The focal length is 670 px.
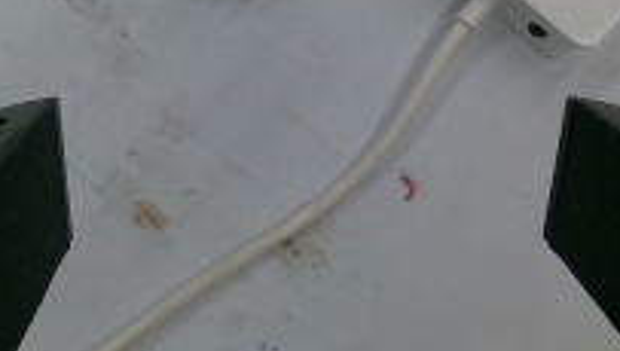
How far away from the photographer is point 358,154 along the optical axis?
0.290 metres

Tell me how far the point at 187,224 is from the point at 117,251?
3.3cm

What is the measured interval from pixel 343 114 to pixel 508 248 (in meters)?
0.092

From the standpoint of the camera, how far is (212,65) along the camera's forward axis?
28.5 cm

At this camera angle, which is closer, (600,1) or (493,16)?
(600,1)

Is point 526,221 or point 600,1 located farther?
point 526,221

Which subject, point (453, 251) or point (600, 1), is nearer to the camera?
point (600, 1)

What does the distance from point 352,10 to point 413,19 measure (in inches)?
1.06

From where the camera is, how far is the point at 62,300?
284mm

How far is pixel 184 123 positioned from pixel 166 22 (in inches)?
1.77

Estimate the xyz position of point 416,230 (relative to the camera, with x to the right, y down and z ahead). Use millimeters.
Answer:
(45, 23, 294)

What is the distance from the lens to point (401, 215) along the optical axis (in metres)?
0.293

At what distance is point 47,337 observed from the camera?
0.934 ft

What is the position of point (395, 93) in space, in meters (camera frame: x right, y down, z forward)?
(0.036, -0.036, 0.291)

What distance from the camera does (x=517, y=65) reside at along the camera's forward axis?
294 millimetres

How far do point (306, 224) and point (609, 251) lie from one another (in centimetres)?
19.3

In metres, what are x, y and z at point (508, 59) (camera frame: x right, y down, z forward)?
(0.086, -0.051, 0.294)

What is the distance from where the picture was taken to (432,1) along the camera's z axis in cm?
29.0

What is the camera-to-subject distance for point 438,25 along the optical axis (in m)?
0.291

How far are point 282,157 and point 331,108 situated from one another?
0.098 ft

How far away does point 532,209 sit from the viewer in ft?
0.973
